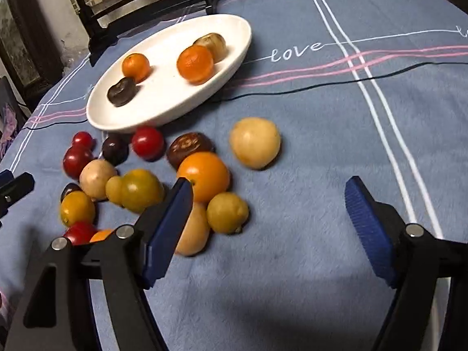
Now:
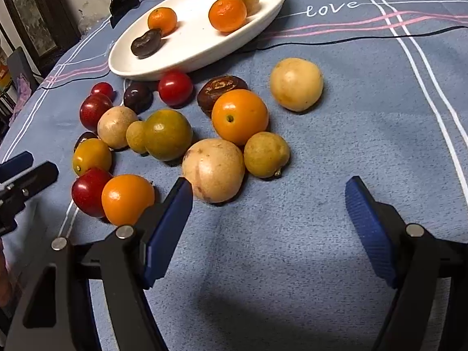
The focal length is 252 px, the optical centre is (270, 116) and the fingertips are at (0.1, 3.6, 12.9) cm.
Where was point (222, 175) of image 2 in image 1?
[189, 232]
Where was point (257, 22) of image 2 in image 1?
[222, 73]
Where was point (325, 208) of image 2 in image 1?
[281, 260]
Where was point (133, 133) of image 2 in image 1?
[111, 189]
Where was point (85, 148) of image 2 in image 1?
[70, 201]
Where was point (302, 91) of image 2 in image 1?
[259, 151]
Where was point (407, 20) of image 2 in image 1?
[370, 61]
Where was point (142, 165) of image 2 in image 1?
[122, 217]
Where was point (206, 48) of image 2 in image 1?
[174, 104]
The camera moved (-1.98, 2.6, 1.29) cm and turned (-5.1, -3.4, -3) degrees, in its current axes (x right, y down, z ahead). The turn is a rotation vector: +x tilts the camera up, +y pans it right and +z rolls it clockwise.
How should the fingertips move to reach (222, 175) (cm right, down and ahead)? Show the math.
In image 1: (189, 232)
Lens distortion: too large to triangulate
Depth by eye ≈ 13.6 cm
Right of the camera ≈ -2.7 cm
Down from the camera ≈ 3.3 cm
Offset = (right, down, depth) - fingertips = (-2.7, 3.3, 13.6) - (0.1, 3.6, 12.9) = (-2.8, -0.3, 0.7) cm
Would closing now pinch that exact spot? maybe
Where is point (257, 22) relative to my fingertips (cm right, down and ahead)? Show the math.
In image 1: (222, 73)
Lens distortion: too large to triangulate
Depth by eye ≈ 22.7 cm
Right of the camera ≈ -1.2 cm
Down from the camera ≈ -8.9 cm
Offset = (right, down, depth) - fingertips = (-1.2, -8.9, 22.7) - (0.1, 3.6, 12.9) = (-1.3, -12.5, 9.8) cm
Would closing now pinch that exact spot? no
